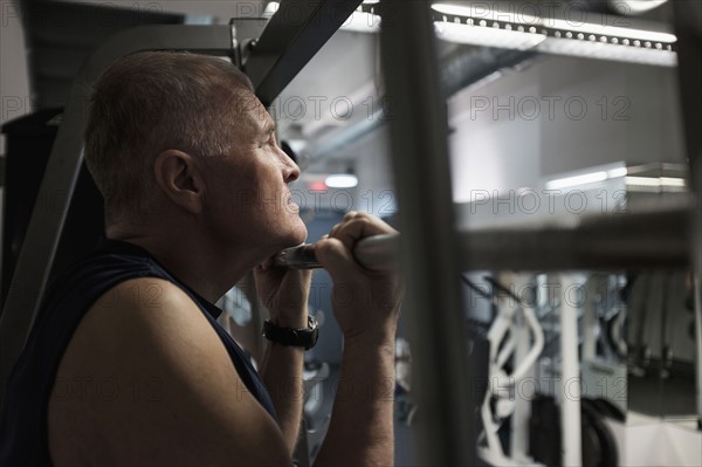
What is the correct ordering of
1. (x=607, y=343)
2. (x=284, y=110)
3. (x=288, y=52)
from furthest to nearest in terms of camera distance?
1. (x=607, y=343)
2. (x=284, y=110)
3. (x=288, y=52)

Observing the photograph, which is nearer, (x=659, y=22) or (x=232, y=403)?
(x=232, y=403)

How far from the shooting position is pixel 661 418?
3734 millimetres

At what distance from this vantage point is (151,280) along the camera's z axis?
2.30 feet

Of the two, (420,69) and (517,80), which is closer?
(420,69)

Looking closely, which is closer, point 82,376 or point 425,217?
point 425,217

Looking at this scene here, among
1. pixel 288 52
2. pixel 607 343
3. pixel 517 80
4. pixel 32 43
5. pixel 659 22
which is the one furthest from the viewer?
pixel 517 80

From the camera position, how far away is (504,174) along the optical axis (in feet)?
22.6

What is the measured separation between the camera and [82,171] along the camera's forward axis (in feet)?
5.27

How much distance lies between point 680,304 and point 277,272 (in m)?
3.29

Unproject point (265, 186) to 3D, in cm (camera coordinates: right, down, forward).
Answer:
(-13, -7, 91)

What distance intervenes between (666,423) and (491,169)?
3.96m

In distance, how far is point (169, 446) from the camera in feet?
2.02

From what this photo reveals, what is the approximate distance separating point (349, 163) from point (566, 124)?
387cm

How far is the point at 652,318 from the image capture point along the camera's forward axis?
12.3 feet

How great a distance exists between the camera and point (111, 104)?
0.89 m

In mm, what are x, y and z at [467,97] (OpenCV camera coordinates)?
(1377, -1605, 7117)

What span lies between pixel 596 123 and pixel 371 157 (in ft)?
11.9

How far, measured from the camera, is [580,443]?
3771 millimetres

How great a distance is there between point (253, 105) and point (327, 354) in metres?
3.64

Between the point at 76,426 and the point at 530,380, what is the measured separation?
163 inches

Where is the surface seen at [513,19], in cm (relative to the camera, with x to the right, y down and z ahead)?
(38, -50, 141)

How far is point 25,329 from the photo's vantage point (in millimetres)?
1241
